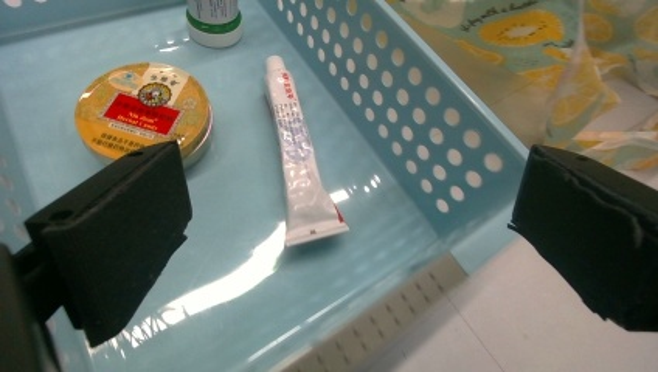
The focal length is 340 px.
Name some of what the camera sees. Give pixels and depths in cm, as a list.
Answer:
- tube (298, 155): 19.9 cm
- tin (143, 109): 18.9 cm

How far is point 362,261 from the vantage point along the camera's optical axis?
194 millimetres

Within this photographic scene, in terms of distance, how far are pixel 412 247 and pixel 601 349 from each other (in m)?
0.127

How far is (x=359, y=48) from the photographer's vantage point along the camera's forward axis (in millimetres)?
204

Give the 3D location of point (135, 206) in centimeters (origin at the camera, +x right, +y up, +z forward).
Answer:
(-3.8, -0.4, 6.6)

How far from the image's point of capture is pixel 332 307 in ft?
0.589

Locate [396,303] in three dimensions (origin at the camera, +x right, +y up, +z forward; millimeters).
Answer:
(22, -38, 108)

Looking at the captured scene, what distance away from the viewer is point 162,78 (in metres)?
0.200

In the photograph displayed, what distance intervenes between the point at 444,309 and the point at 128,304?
17.4 cm

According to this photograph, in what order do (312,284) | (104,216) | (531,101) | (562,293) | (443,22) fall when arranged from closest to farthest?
(104,216) → (312,284) → (562,293) → (443,22) → (531,101)

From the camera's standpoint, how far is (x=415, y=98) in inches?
7.16

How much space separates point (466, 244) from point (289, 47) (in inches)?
8.30

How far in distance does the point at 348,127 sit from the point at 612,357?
21.3 cm

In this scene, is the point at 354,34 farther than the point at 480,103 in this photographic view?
Yes

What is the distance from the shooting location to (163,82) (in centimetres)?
19.9

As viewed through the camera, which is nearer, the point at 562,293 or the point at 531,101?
the point at 562,293

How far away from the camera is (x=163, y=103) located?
0.193m

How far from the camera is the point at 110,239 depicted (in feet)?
0.197
